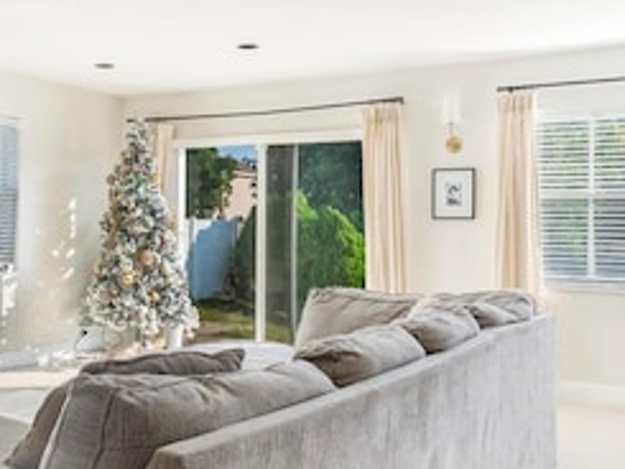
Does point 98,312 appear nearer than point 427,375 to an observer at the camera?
No

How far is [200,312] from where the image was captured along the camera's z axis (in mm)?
7427

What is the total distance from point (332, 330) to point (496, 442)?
1295 mm

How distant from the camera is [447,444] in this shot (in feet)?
8.69

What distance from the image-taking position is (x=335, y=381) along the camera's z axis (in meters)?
2.24

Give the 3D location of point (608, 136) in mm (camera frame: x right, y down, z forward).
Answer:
(1997, -694, 5993)

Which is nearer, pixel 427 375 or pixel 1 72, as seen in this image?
pixel 427 375

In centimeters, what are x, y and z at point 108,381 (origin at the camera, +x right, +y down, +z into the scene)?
(-45, 32, 168)

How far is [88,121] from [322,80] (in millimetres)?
2174

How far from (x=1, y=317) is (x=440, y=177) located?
3659 millimetres

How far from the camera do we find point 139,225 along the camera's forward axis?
6.57 metres

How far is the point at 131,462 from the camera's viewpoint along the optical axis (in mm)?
1533

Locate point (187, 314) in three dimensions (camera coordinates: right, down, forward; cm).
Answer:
(-112, 70, 680)

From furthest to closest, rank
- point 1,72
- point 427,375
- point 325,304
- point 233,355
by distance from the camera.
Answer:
point 1,72 > point 325,304 > point 427,375 > point 233,355

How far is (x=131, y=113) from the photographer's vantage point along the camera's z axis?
7482mm

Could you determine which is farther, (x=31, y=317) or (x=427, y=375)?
(x=31, y=317)

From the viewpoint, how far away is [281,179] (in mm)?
7020

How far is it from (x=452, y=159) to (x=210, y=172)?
2.24m

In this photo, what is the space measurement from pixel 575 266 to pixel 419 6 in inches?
97.3

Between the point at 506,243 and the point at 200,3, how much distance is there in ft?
9.65

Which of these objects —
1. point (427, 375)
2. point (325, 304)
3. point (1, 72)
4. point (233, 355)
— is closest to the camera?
point (233, 355)

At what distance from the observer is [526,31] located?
5.28 metres

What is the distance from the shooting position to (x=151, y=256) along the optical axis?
6.57 meters
